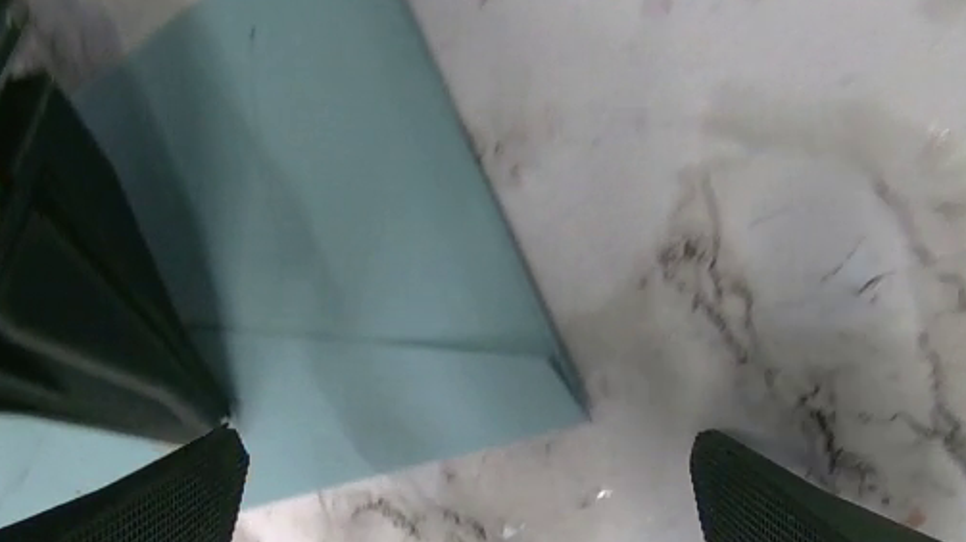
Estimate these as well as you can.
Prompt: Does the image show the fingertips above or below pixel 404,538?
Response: Above.

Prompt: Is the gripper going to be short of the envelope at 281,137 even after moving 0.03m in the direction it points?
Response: Yes.

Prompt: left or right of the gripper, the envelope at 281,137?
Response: left

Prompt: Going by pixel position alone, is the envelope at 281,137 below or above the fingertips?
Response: Above.

